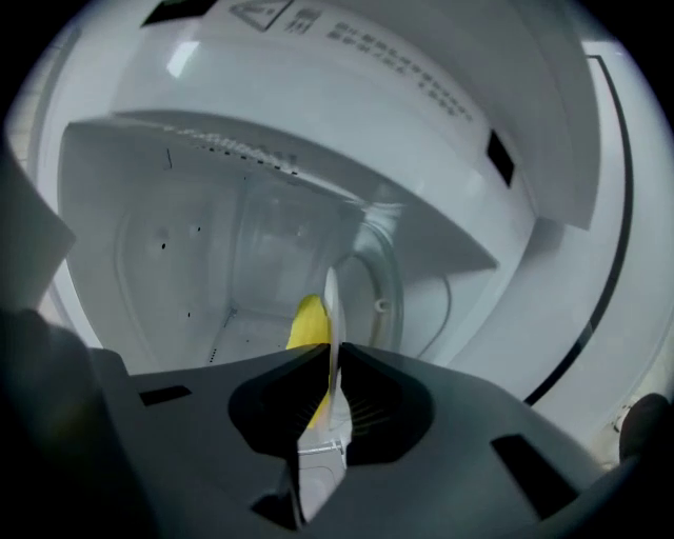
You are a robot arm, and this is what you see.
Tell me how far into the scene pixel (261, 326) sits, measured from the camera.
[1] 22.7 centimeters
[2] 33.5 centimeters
2
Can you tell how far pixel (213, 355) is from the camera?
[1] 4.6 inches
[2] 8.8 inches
2
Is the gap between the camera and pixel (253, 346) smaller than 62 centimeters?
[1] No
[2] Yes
2
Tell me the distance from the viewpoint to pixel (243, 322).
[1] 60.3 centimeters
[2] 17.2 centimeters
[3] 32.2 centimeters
3
